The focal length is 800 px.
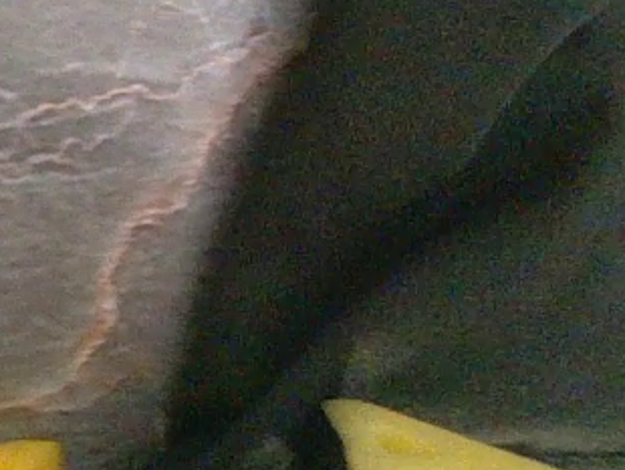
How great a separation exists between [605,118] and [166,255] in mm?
65

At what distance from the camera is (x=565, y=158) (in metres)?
0.114

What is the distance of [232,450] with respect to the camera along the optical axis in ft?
0.321

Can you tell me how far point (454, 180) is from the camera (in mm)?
105

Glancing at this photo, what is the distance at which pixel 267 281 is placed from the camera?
9.7 cm

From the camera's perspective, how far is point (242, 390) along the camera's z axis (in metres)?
0.101

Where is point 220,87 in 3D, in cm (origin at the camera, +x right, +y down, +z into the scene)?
(-1.0, -1.6, 8.4)

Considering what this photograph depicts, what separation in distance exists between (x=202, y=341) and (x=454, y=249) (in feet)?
0.111

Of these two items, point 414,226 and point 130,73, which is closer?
point 130,73

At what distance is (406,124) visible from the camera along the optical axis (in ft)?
0.320

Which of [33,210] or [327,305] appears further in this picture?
[327,305]

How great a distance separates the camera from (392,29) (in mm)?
93

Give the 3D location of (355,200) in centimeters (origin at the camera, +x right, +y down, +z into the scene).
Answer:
(0.5, -0.4, 9.8)

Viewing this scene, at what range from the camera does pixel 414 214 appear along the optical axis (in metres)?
0.103

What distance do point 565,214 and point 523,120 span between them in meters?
0.014

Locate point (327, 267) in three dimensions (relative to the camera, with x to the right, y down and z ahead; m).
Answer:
(0.002, 0.004, 0.100)

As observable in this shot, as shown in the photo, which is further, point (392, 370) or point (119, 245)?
point (392, 370)

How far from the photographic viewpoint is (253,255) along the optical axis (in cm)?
9.5

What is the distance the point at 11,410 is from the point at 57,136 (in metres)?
0.031

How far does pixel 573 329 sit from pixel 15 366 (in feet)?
0.269
